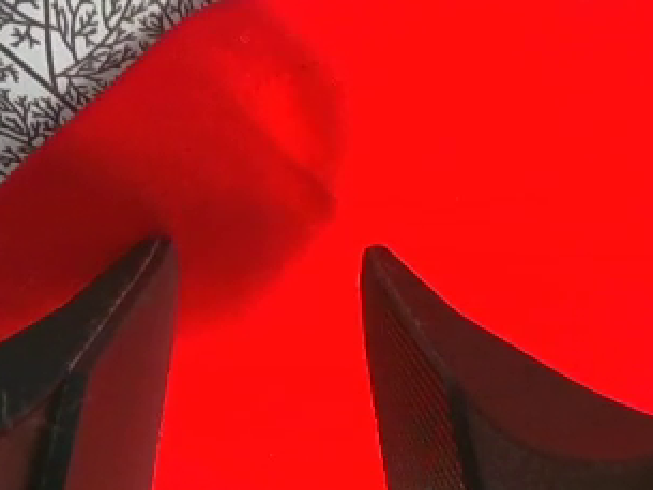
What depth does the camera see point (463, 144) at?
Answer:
The depth is 16.3 centimeters.
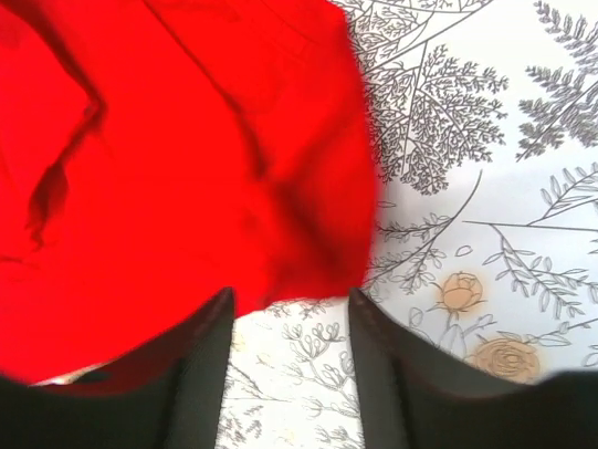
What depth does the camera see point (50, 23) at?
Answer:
The depth is 21.8 centimeters.
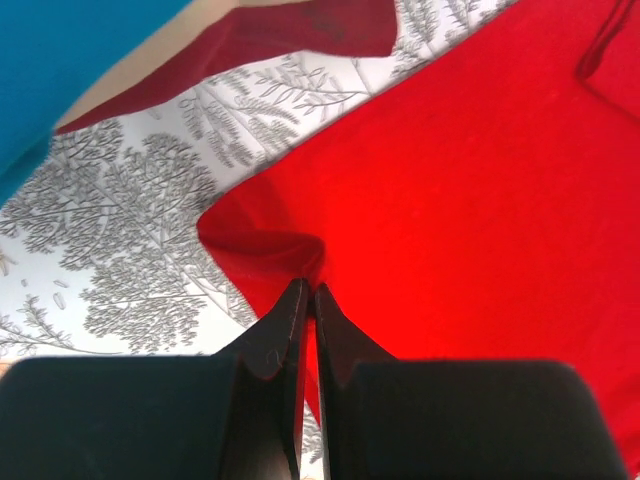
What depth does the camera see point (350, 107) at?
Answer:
The depth is 17.6 centimeters.
